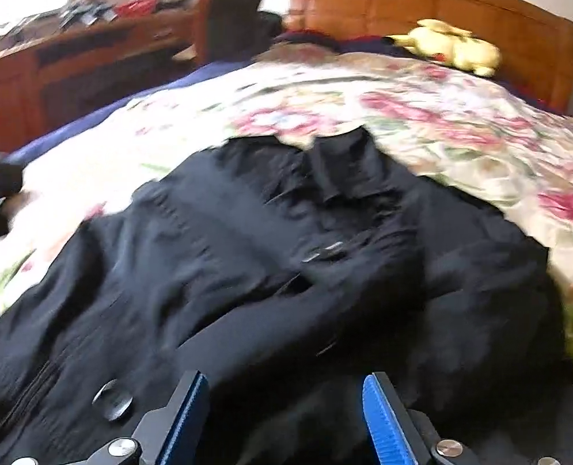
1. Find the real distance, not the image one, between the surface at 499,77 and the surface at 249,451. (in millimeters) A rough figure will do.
1658 mm
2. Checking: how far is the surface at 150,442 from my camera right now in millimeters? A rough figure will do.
67 mm
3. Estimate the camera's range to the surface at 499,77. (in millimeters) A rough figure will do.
1244 mm
